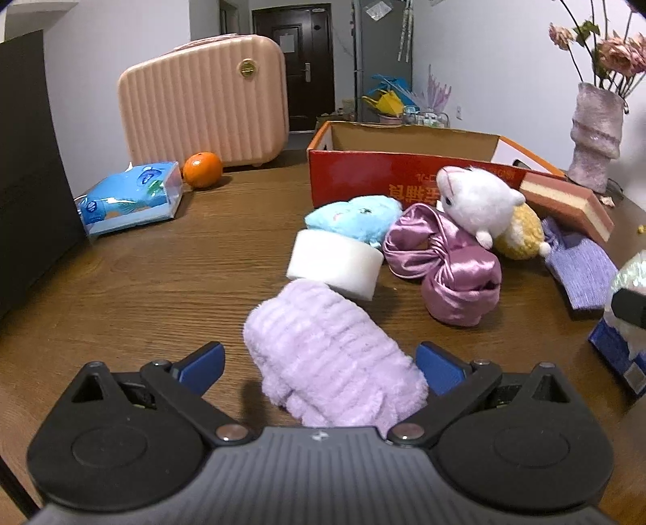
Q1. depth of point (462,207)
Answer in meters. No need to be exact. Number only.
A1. 0.18

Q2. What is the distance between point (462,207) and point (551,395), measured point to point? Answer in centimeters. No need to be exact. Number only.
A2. 14

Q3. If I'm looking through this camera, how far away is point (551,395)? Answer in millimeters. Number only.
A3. 71

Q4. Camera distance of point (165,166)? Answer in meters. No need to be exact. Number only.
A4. 0.36

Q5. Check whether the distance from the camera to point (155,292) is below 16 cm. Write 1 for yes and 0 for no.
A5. 0

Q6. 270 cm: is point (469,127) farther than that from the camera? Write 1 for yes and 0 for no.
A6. 0

